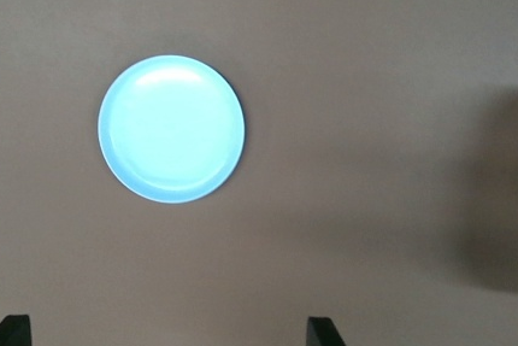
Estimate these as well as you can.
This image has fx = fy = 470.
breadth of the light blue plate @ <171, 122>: 18.5 centimeters
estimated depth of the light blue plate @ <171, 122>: 60.0 centimeters
